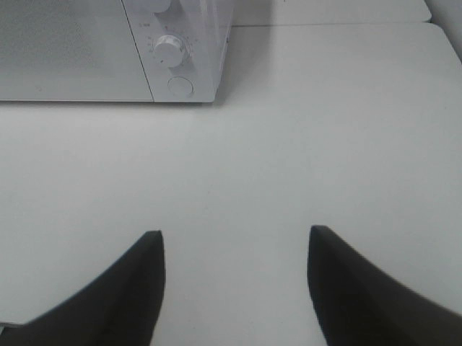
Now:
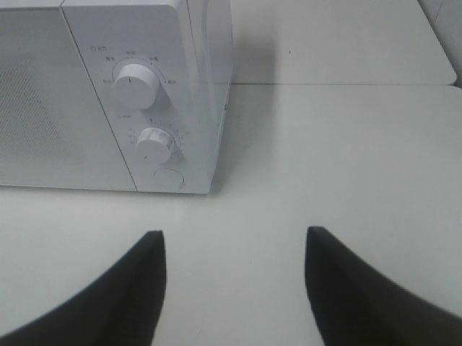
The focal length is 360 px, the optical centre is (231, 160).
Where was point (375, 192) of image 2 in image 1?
[353, 101]
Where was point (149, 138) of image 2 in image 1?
[164, 41]
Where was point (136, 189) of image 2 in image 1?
[152, 99]
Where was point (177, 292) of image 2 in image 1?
[190, 171]
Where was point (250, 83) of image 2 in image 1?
[249, 24]
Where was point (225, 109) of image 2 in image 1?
[227, 42]
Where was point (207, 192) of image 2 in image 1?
[212, 100]
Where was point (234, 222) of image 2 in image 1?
[235, 125]
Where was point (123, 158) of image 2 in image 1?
[143, 68]
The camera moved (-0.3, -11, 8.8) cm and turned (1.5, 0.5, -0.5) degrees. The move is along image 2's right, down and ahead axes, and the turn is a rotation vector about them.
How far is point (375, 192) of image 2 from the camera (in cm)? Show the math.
Match in image 1: (353, 101)
Lens distortion: small
With the camera's turn undone = (353, 101) rotated by (-1.5, -0.5, 0.5) degrees = (350, 112)
Shift in y = 112 - 192 = -80 px
Pixels from centre = 112 - 160 = -48 px
Depth = (focal length * move down - pixels from centre * move ahead) / shift = (360 * (-11) - (-48) * 8.8) / (-80) = (-3960 - (-422.4)) / (-80) = -3537.6 / (-80) = 44.2 cm
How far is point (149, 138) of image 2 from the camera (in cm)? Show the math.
Match in image 1: (164, 41)
Lens distortion: small
With the camera's turn undone = (164, 41) rotated by (-1.5, -0.5, 0.5) degrees = (162, 51)
Shift in y = 51 - 138 = -87 px
Pixels from centre = 51 - 160 = -109 px
Depth = (focal length * move down - pixels from centre * move ahead) / shift = (360 * (-11) - (-109) * 8.8) / (-87) = (-3960 - (-959.2)) / (-87) = -3000.8 / (-87) = 34.5 cm
